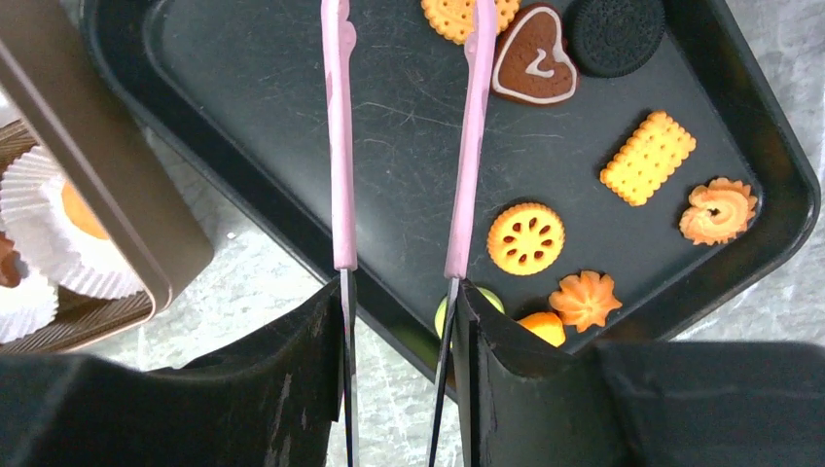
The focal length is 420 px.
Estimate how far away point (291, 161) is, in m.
0.235
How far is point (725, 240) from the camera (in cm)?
25.7
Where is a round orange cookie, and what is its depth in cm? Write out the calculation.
Location: (525, 238)
Edge pixels: (499, 266), (553, 212)
Size in the image = sqrt((553 - 499)^2 + (266 - 212)^2) = 76 px
True size: about 4.5 cm
Depth = focal length * true size / size in the image = 420 * 4.5 / 76 = 24.9 cm
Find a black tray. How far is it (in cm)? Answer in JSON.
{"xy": [210, 63], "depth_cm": 21.5}
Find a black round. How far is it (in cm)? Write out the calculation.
Location: (617, 26)
Edge pixels: (569, 38), (661, 38)
Size in the image = 661 - 569 = 92 px
True size: about 4.6 cm
Depth = focal length * true size / size in the image = 420 * 4.6 / 92 = 21.0 cm
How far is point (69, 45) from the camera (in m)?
0.198
